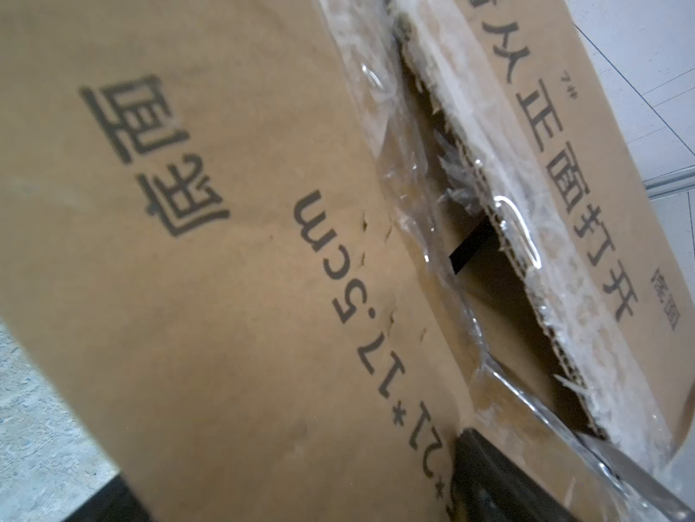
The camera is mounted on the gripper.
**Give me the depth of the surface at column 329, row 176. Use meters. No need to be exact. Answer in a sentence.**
In this image, the depth of the surface at column 329, row 176 is roughly 0.08m.

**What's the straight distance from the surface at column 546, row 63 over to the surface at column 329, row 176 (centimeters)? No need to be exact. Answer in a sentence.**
A straight line from the surface at column 546, row 63 to the surface at column 329, row 176 would be 11cm long.

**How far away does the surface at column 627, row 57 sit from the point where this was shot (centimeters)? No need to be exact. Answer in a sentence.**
The surface at column 627, row 57 sits 47cm from the camera.

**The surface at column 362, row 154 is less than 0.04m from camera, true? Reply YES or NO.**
NO

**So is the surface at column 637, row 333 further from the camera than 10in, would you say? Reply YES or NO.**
NO

